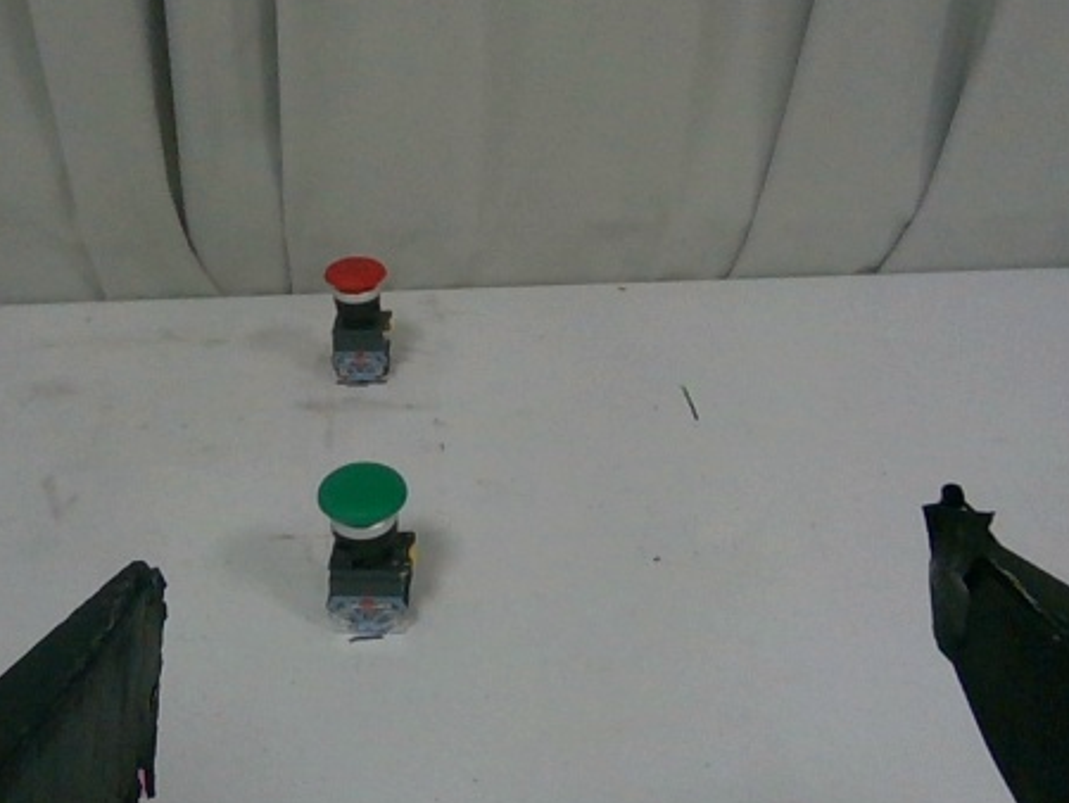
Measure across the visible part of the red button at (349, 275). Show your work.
Physical size ≈ 3.8 cm
Edge pixels: (324, 275), (386, 275)
Size in pixels = 386 - 324 = 62 px
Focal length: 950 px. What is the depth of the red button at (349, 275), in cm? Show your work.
Depth = focal length × physical size / size in pixels = 950 × 3.8 / 62 = 58.2 cm
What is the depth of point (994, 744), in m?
0.092
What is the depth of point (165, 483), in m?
0.537
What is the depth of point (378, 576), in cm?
41.3
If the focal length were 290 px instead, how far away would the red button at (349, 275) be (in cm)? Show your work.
Depth = focal length × physical size / size in pixels = 290 × 3.8 / 62 = 17.8 cm
